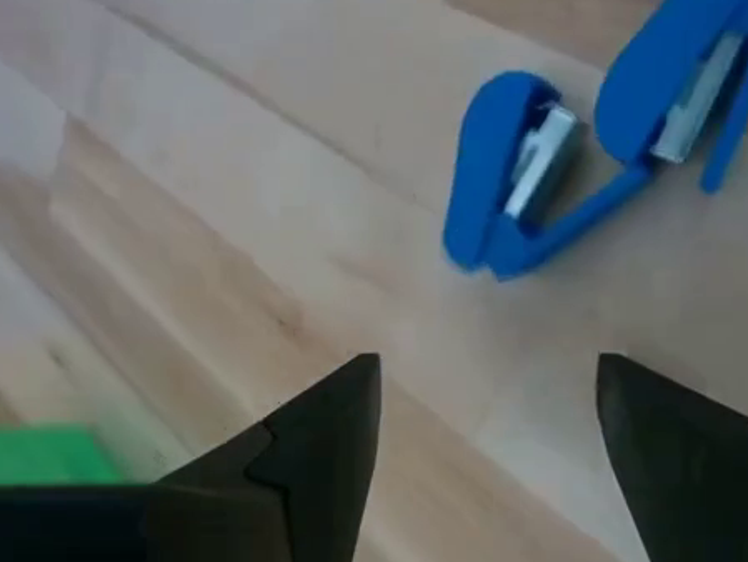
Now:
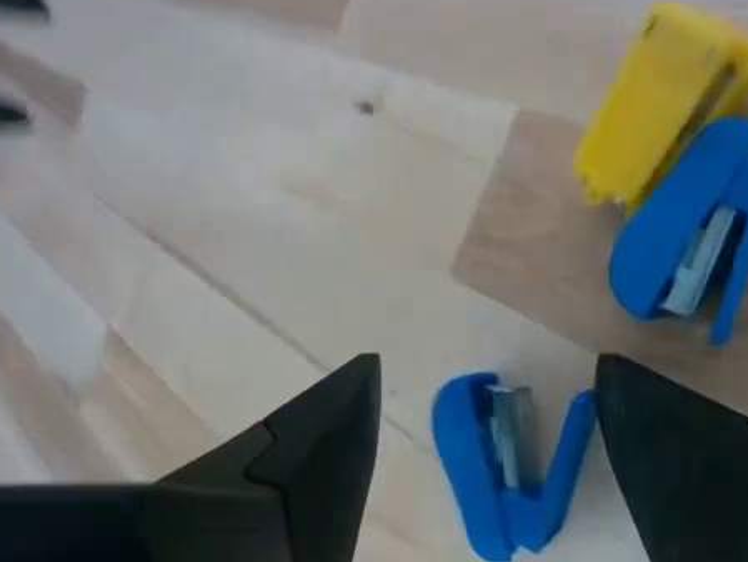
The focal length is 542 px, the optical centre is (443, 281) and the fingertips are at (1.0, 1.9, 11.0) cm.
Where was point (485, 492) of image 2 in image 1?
[483, 203]
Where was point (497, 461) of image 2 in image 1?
[511, 180]
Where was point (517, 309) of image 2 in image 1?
[523, 34]
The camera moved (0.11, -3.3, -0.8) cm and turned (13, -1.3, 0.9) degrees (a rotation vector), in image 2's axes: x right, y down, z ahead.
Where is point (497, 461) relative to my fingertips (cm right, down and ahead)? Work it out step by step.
Match in image 1: (511, 180)
Lens distortion: small
Without the rotation = (511, 180) rotated by (-13, 1.3, -0.9) degrees = (522, 303)
Disparity in y = 303 − 461 = -158 px
Pixels from centre = 303 − 281 = 22 px
Depth = (focal length × move down − pixels from centre × move ahead) / disparity = (542 × (-3.3) − 22 × (-0.8)) / (-158) = (-1788.6 − (-17.6)) / (-158) = -1771 / (-158) = 11.2 cm
Right of the camera = (x − centre x) × depth / focal length = (497 − 443) × 11.2 / 542 = 1.1 cm
Down from the camera = (y − centre y) × depth / focal length = (461 − 281) × 11.2 / 542 = 3.7 cm
From the fingertips = (right, down, depth) − fingertips = (1.1, 3.7, 11.2) − (1.0, 1.9, 11.0) = (0.1, 1.8, 0.2) cm
If I closed now, would that point be between the fingertips? maybe
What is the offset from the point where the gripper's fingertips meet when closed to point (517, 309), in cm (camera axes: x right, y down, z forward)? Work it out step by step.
Match in image 1: (523, 34)
Lens distortion: small
Without the rotation = (523, 34) rotated by (-13, 1.3, -0.9) degrees = (527, 169)
Disparity in y = 169 − 309 = -140 px
Pixels from centre = 169 − 281 = -112 px
Depth = (focal length × move down − pixels from centre × move ahead) / disparity = (542 × (-3.3) − (-112) × (-0.8)) / (-140) = (-1788.6 − 89.6) / (-140) = -1878.2 / (-140) = 13.4 cm
Right of the camera = (x − centre x) × depth / focal length = (517 − 443) × 13.4 / 542 = 1.8 cm
Down from the camera = (y − centre y) × depth / focal length = (309 − 281) × 13.4 / 542 = 0.7 cm
From the fingertips = (right, down, depth) − fingertips = (1.8, 0.7, 13.4) − (1.0, 1.9, 11.0) = (0.8, -1.2, 2.4) cm
If I closed now, would that point be between the fingertips? no
